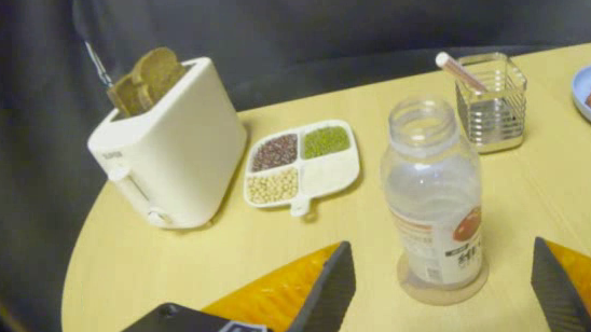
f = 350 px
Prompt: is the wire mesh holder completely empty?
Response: no, there's a pinkish stick-like thing with a white tip in it.

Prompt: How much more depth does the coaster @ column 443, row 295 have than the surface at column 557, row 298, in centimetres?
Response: Approx. 17 cm

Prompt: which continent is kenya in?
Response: kenya is in africa.

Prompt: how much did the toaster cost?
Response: can't tell its price from a photo.

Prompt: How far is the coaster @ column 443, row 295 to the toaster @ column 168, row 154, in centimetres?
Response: Approx. 31 cm

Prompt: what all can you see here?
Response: there's a white toaster with brown things sticking out, a divided dish with beans, a clear bottle on a round coaster, a metal mesh holder with a stick in it, part of a blue dish and the gripper's orange and black fingers, all around a light wood-look table.

